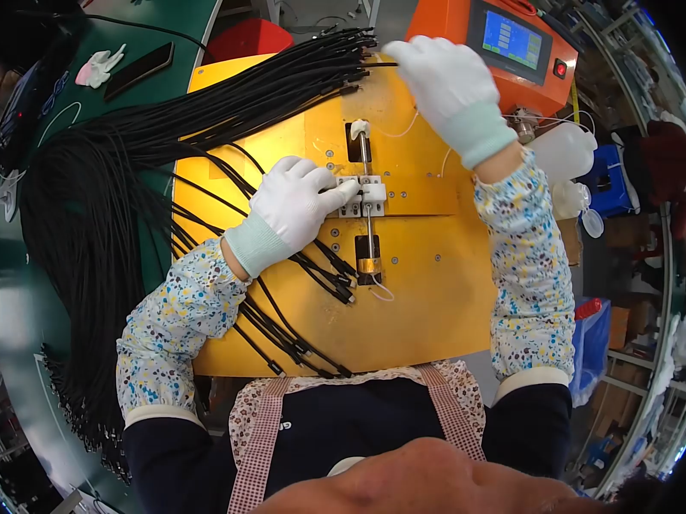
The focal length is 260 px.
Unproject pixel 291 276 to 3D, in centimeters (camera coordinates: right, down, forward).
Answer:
(-6.1, 2.3, 30.8)

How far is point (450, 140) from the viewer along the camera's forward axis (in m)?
0.184

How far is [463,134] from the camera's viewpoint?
0.171 m

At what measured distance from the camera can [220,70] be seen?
308 mm

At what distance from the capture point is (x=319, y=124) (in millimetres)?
318

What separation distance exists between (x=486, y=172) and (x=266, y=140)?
0.870 feet

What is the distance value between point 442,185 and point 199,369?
1.336ft

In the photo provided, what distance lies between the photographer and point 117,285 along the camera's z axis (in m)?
0.246

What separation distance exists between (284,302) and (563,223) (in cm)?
46.1

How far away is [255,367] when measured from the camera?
29.1cm

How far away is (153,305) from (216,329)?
81 millimetres

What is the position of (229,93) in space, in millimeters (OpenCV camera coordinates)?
(-150, -225, 283)

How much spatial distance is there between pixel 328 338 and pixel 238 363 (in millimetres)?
118

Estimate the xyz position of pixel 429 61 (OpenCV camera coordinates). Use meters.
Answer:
(0.070, -0.151, 0.154)

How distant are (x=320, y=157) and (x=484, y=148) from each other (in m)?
0.206

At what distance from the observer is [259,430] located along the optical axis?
201 mm

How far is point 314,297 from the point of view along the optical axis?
0.311 meters

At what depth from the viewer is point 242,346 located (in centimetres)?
29.2
